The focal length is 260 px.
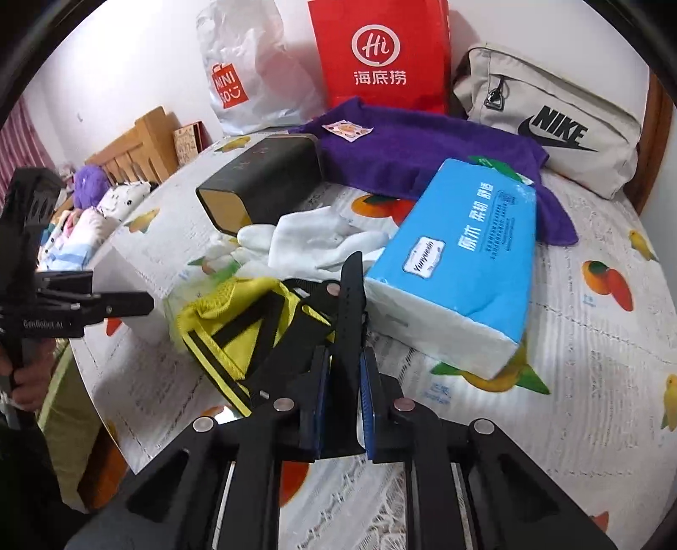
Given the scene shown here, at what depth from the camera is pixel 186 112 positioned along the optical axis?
2.129 feet

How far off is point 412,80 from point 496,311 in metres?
0.422

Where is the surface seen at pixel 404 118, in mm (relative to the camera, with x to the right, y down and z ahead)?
(101, -283, 360)

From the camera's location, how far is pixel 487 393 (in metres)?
0.135

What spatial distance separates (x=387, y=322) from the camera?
0.153m

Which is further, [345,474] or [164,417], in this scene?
[164,417]

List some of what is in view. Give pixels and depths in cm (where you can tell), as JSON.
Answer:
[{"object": "blue tissue pack", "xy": [461, 262], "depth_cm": 12.5}, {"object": "black strap", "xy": [353, 292], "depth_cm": 14.9}, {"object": "beige Nike bag", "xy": [550, 123]}, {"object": "yellow mesh pouch", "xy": [229, 313]}]

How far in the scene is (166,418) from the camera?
145 mm

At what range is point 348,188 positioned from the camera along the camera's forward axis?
0.911ft

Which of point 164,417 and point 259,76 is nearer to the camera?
point 164,417

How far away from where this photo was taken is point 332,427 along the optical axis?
3.98 inches

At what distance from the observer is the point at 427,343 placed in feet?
0.483

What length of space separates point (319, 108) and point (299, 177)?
0.316 metres

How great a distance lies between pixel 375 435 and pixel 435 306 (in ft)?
0.226

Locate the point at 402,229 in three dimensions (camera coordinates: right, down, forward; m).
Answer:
(0.035, -0.034, 0.149)

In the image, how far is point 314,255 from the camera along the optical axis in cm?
19.4

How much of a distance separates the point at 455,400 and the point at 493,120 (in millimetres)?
401

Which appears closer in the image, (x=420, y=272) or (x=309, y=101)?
(x=420, y=272)
